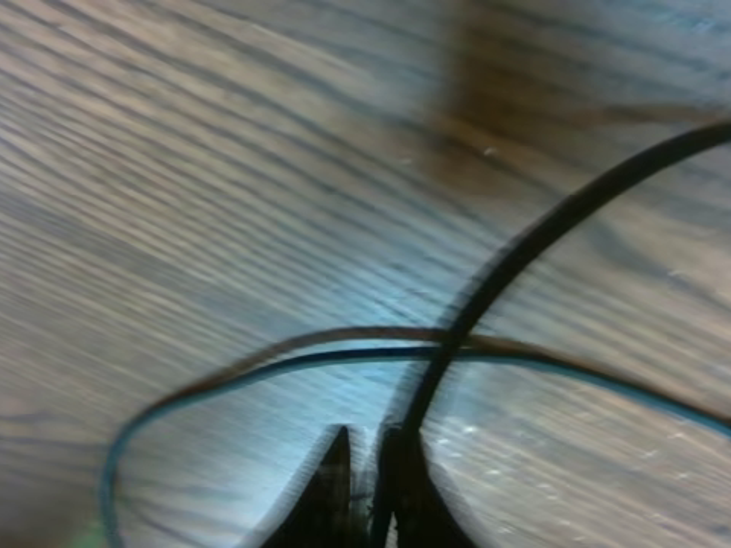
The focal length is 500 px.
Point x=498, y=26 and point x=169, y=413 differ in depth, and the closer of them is point x=498, y=26.
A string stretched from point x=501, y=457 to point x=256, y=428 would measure 8.4 cm.
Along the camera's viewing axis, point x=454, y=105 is 11.3 cm out.
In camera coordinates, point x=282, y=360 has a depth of 15.8 cm.
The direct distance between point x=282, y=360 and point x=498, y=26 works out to 11.1 cm.
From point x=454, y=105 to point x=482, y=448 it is 10.6 cm.
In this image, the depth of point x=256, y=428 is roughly 17.5 cm.
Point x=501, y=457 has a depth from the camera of 15.8 cm.
